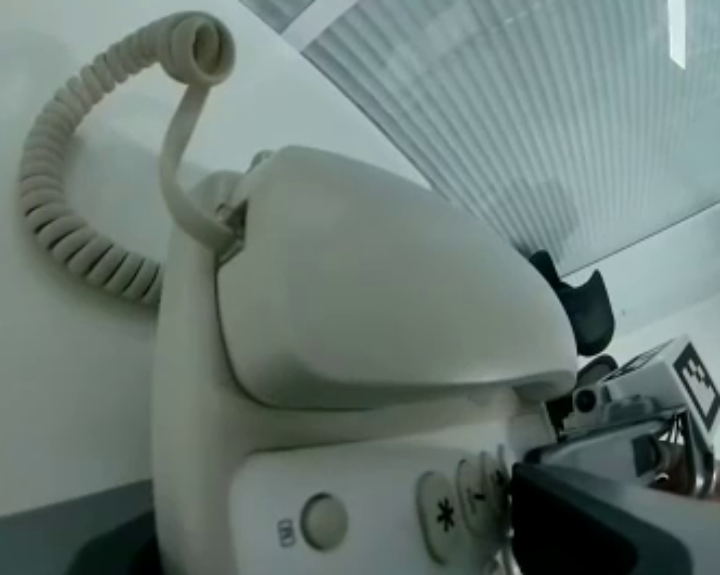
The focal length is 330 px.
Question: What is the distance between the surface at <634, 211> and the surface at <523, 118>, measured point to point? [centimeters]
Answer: 58.3

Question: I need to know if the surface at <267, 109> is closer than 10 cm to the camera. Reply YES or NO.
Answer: NO

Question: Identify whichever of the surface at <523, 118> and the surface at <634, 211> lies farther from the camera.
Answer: surface at <634, 211>

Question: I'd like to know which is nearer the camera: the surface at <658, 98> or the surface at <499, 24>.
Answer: surface at <499, 24>

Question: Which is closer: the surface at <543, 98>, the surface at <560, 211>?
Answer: surface at <543, 98>

